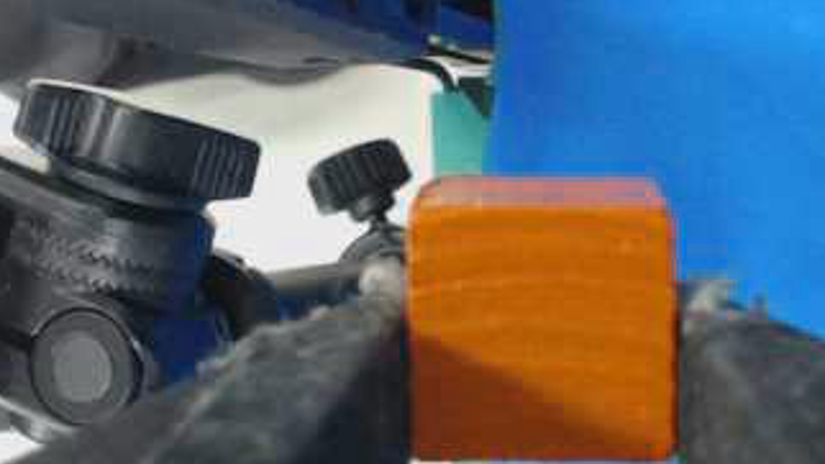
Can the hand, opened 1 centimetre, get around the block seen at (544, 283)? Nope.
